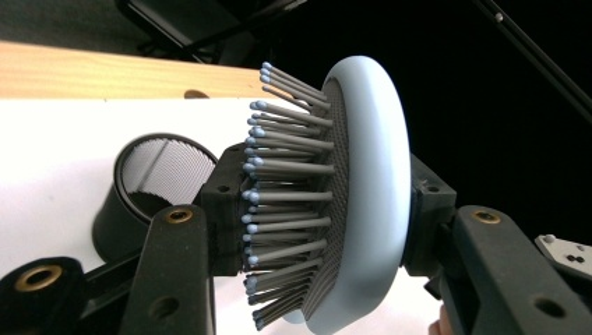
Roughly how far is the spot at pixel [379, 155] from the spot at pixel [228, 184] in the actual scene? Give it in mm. roughly 42 mm
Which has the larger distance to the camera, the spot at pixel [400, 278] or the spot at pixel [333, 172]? the spot at pixel [400, 278]
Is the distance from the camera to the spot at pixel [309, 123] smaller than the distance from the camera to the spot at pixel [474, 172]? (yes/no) yes
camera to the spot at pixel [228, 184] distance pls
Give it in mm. roughly 86 mm
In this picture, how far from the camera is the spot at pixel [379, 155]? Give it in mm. roughly 75 mm
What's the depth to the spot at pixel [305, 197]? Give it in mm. roughly 88 mm
